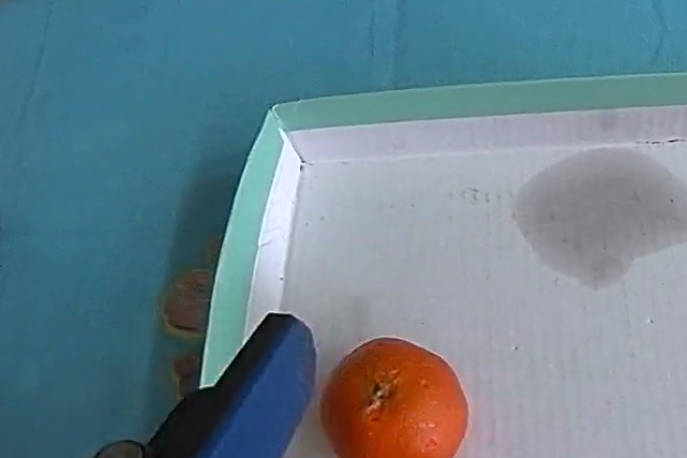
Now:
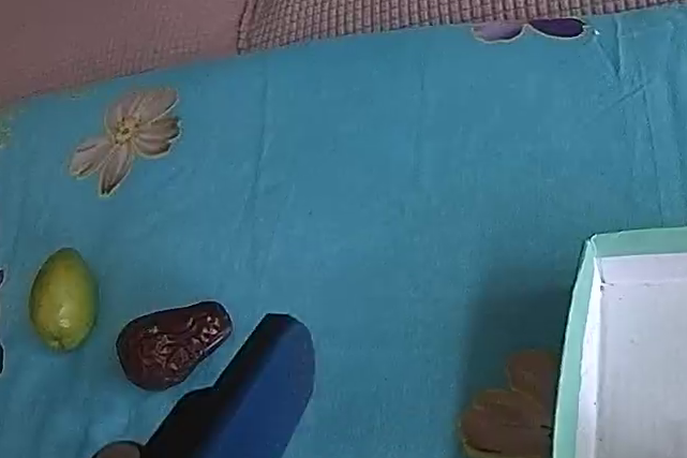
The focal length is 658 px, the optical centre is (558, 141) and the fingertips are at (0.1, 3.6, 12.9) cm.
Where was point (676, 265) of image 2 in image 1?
[368, 139]
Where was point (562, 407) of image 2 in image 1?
[224, 273]
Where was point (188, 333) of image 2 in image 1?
out of view
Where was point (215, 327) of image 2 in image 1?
out of view
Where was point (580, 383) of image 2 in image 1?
[255, 253]
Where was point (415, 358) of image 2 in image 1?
[134, 242]
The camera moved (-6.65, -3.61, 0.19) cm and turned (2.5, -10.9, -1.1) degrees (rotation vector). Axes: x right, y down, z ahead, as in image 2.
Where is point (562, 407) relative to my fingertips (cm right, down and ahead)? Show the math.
In image 1: (224, 273)
Lens distortion: too large to triangulate
Depth ≈ 18.7 cm
Right of the camera ≈ 0.1 cm
Down from the camera ≈ 8.0 cm
Offset = (right, down, depth) - fingertips = (0.1, 8.0, 18.7) - (0.1, 3.6, 12.9) = (0.0, 4.4, 5.8) cm
Between the fingers? no
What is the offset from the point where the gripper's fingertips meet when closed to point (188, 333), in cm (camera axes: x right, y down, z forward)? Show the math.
In image 1: out of view, so can't triangulate
Depth ≈ 23.4 cm
Right of the camera ≈ -15.4 cm
Down from the camera ≈ 8.0 cm
Offset = (right, down, depth) - fingertips = (-15.4, 8.0, 23.4) - (0.1, 3.6, 12.9) = (-15.5, 4.4, 10.5) cm
Between the fingers? no
